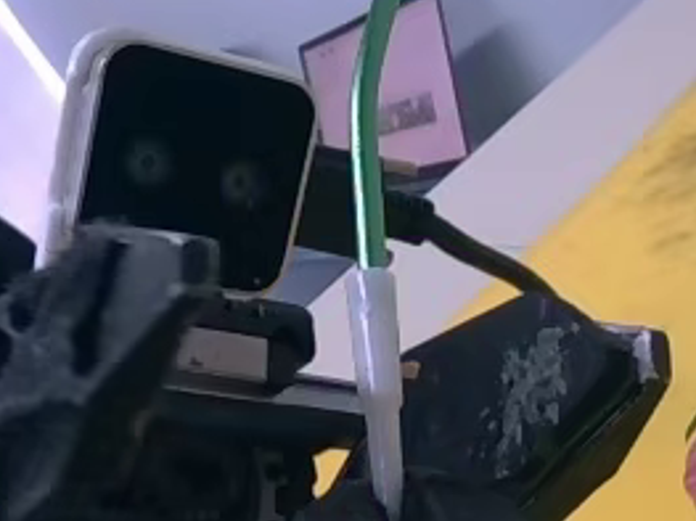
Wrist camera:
Tell me how much more distant the surface at (591, 212) is than the surface at (250, 485). Answer in a sentence.
The surface at (591, 212) is farther from the camera than the surface at (250, 485) by 0.450 m.
How far off is the surface at (115, 297) from whoever took this picture? Tell me briefly.
The surface at (115, 297) sits 0.110 m from the camera.
How far is the surface at (250, 485) to the surface at (194, 96)? Answer in a sentence.
A straight line from the surface at (250, 485) to the surface at (194, 96) would be 0.073 m long.
Quick one: the surface at (326, 440) nearer the lens than the surface at (194, 96)? (yes/no)
yes
